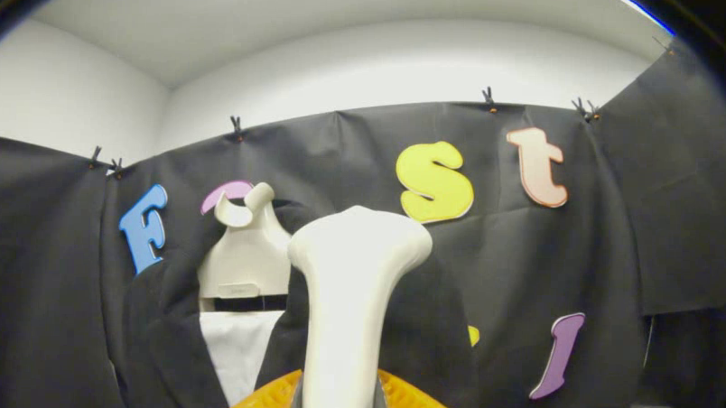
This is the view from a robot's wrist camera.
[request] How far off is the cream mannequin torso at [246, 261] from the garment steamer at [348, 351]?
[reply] The distance is about 195 millimetres.
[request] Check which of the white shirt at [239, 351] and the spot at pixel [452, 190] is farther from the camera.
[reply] The spot at pixel [452, 190] lies farther out.
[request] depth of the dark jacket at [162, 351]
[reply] About 201 millimetres.
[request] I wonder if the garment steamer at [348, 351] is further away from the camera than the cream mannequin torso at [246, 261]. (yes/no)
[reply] No.
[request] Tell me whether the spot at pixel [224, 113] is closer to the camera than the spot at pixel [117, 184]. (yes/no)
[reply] No.
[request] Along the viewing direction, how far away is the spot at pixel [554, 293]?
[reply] Estimated at 609 millimetres.
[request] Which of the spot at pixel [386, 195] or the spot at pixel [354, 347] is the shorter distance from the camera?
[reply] The spot at pixel [354, 347] is closer.
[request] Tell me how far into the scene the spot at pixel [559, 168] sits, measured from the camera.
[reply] Estimated at 711 millimetres.
